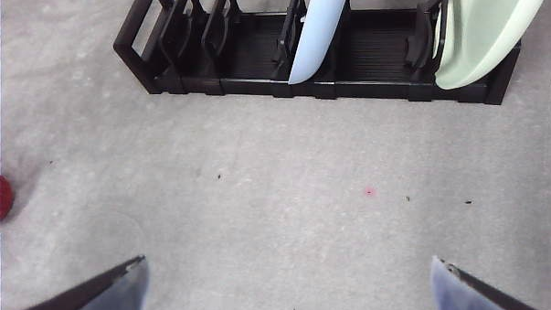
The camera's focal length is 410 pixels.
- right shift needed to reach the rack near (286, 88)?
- No.
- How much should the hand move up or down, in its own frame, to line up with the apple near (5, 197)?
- Move 0.099 m down.
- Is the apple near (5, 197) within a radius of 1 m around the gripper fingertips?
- Yes.
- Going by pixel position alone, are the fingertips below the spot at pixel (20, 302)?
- No.
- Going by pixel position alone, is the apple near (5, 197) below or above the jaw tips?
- The apple near (5, 197) appears above the jaw tips in the 2D image.
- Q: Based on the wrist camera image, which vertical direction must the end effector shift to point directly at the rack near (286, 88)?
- Shift up.
